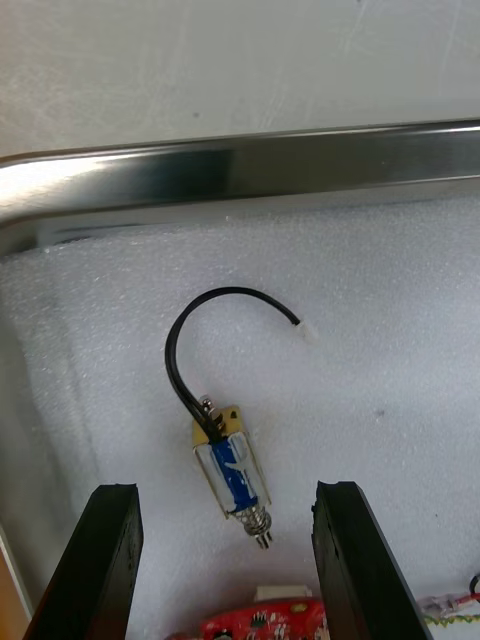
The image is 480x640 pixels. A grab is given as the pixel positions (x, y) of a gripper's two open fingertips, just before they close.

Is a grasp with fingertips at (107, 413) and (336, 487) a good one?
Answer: Yes

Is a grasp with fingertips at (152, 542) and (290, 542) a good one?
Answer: No

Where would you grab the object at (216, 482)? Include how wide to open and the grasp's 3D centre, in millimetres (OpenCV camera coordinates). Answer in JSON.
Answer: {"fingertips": [[170, 470], [285, 431]], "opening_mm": 39, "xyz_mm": [-1, 45, 126]}

